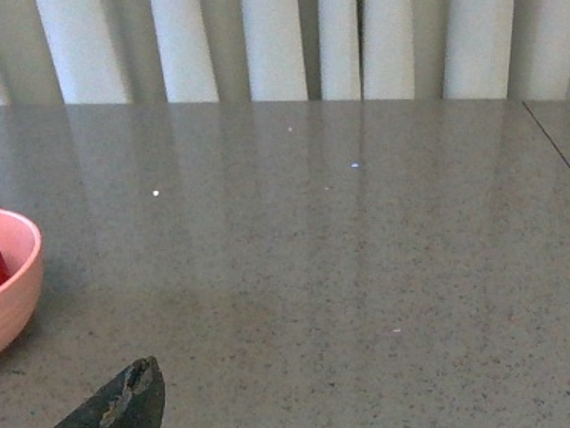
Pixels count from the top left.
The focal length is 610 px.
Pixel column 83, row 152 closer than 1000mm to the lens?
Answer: yes
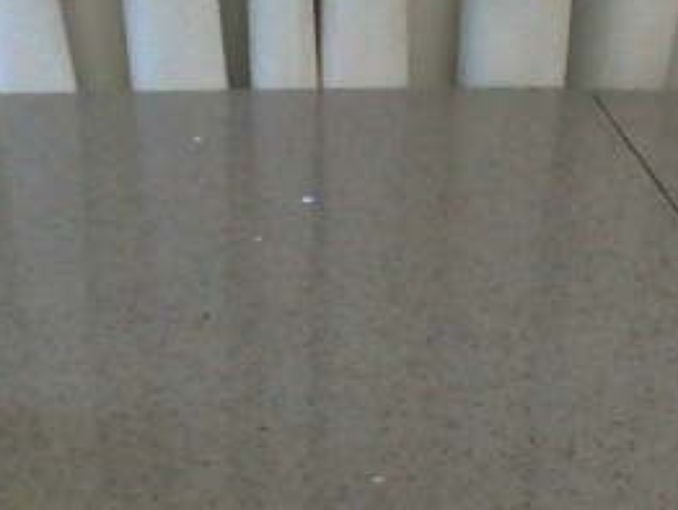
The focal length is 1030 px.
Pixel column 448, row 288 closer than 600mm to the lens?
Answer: yes
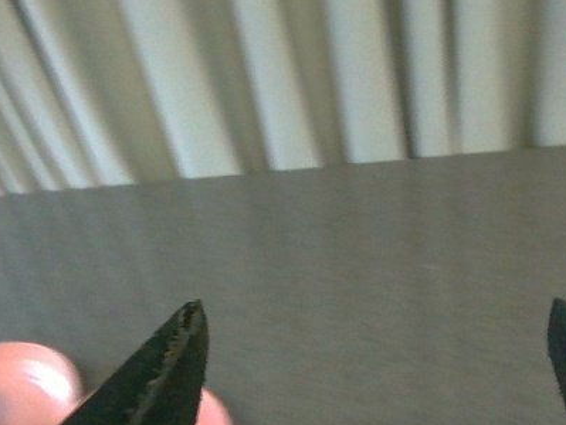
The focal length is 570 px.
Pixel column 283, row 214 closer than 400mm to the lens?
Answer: no
